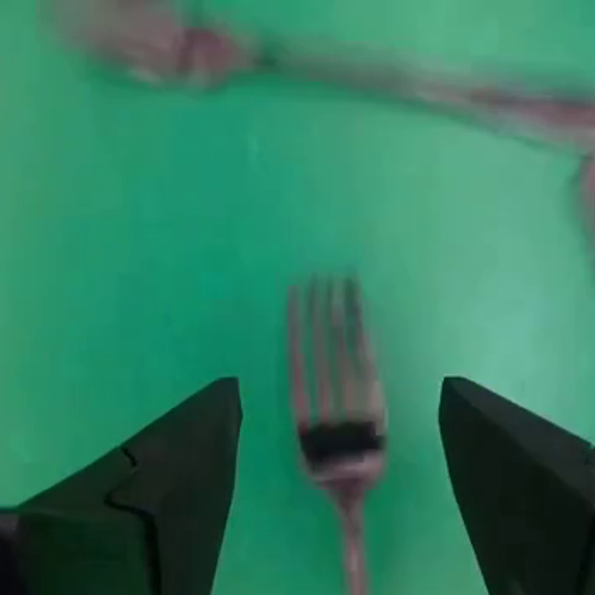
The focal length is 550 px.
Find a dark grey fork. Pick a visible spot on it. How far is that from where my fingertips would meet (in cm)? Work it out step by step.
Where the fingertips would meet: pixel (335, 402), depth ≈ 10.9 cm
Dark grey fork: pixel (335, 408), depth ≈ 17.3 cm
Ahead = object depth - fingertip depth = 17.3 - 10.9 = 6.4 cm
Right of the fingertips ≈ 0.6 cm
Down from the fingertips ≈ 1.3 cm
Straight-line distance = √(ahead² + right² + down²) = √(6.4² + 0.6² + 1.3²) = 6.6 cm
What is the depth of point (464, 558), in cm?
16.8
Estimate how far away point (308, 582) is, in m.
0.169
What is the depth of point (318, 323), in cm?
18.0
